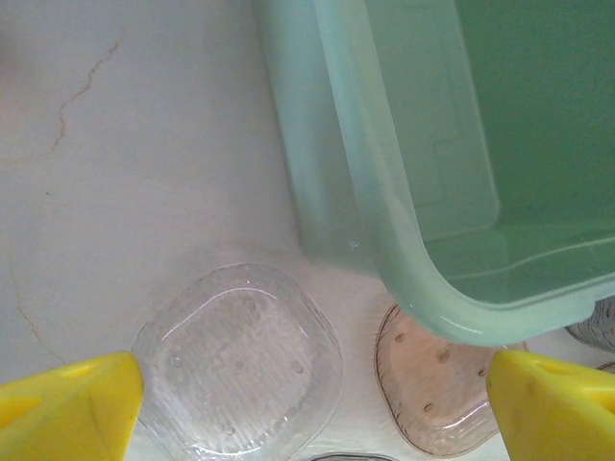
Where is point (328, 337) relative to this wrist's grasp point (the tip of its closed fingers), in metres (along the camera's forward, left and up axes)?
(0.211, -0.015, -0.052)

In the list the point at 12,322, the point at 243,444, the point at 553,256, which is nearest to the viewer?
the point at 553,256

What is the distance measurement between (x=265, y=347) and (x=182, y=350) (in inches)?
2.41

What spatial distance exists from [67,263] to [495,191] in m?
0.366

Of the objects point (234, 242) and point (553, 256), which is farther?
point (234, 242)

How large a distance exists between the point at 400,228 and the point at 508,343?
56 millimetres

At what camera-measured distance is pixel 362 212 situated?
0.126 metres

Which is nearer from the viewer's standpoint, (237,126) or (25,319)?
(25,319)

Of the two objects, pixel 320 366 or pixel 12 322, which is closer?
pixel 12 322

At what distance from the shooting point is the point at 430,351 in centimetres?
32.9

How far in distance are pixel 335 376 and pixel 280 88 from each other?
0.753 ft

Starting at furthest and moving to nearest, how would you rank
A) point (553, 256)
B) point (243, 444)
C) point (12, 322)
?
1. point (243, 444)
2. point (12, 322)
3. point (553, 256)

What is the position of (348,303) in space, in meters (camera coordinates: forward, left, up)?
(0.312, -0.033, -0.061)

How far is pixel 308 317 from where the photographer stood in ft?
0.989

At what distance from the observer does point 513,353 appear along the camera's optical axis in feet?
0.281

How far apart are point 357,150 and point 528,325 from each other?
83 mm

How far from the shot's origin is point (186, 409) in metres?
0.270

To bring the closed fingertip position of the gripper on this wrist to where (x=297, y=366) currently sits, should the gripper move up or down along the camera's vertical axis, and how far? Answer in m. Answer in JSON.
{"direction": "down", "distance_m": 0.072}

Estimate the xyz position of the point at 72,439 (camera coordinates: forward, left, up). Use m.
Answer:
(0.069, 0.044, -0.039)

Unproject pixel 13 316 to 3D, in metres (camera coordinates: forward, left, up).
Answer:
(0.245, 0.193, -0.057)

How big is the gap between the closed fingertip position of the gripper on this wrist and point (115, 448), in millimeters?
48

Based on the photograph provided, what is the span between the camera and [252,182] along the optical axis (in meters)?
0.298

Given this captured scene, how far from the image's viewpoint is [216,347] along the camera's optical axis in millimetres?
279

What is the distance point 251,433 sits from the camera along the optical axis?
0.280 metres

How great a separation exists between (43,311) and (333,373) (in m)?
0.213

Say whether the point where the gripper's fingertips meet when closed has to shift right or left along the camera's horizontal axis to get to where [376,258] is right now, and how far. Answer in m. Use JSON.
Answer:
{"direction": "right", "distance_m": 0.021}

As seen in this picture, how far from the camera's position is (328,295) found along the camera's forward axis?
30.8cm
